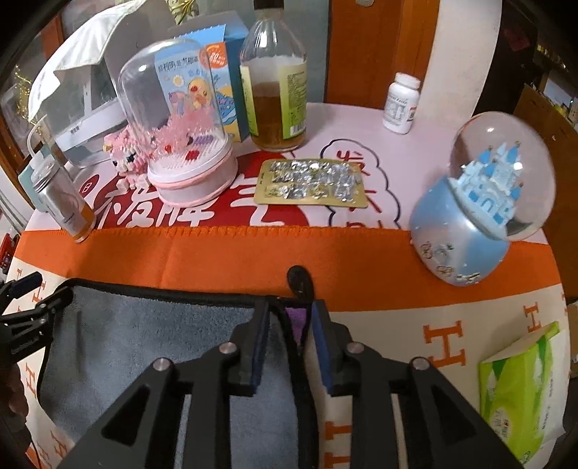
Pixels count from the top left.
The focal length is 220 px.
[request] Which is further into the scene, pixel column 356, row 152 or pixel column 381, row 243?
(a) pixel column 356, row 152 (b) pixel column 381, row 243
[reply] (a) pixel column 356, row 152
[request] Which is further into the scene, pixel column 390, row 145 or pixel column 183, row 313?
(a) pixel column 183, row 313 (b) pixel column 390, row 145
[reply] (b) pixel column 390, row 145
[request] Which is further into the scene, pixel column 113, row 218 or pixel column 246, row 354?
(a) pixel column 113, row 218 (b) pixel column 246, row 354
[reply] (a) pixel column 113, row 218
[request] So how far away from us is pixel column 228, row 130 in this picture?
(a) 73.5 centimeters (b) 26.4 centimeters (c) 44.0 centimeters
[reply] (b) 26.4 centimeters
[request] What is the direct line distance between pixel column 113, row 218 and pixel column 390, row 145?
(a) 40.2 centimeters (b) 67.7 centimeters
[reply] (a) 40.2 centimeters
